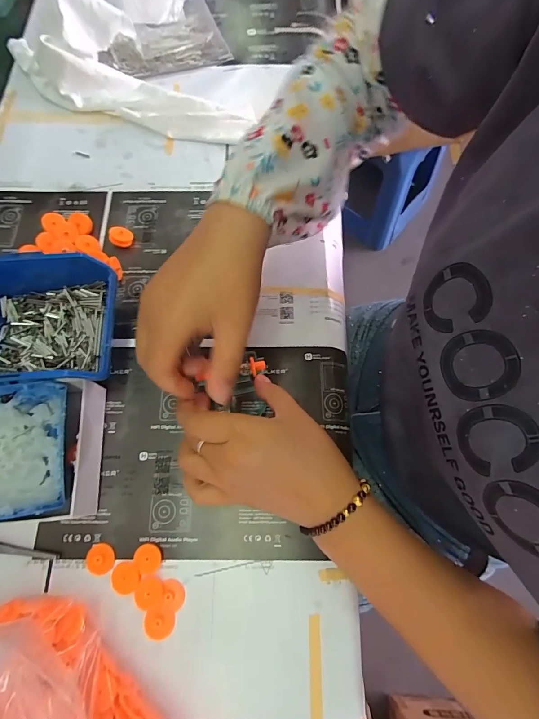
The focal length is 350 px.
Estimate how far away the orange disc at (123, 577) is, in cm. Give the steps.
Edge pixels: (125, 560), (125, 595)
Actual size ~ 2.7 cm
Size in the image = 595 - 560 = 35 px
Depth = focal length * actual size / size in the image = 350 * 2.7 / 35 = 27.0 cm
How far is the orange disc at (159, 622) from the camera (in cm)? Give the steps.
Edge pixels: (158, 608), (158, 641)
Actual size ~ 2.4 cm
Size in the image = 641 - 608 = 33 px
Depth = focal length * actual size / size in the image = 350 * 2.4 / 33 = 25.5 cm
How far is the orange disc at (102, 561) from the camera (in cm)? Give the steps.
Edge pixels: (100, 542), (100, 576)
Actual size ~ 2.6 cm
Size in the image = 576 - 542 = 34 px
Depth = focal length * actual size / size in the image = 350 * 2.6 / 34 = 26.8 cm
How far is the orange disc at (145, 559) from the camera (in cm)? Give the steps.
Edge pixels: (147, 543), (147, 574)
Actual size ~ 2.4 cm
Size in the image = 574 - 543 = 31 px
Depth = focal length * actual size / size in the image = 350 * 2.4 / 31 = 27.1 cm
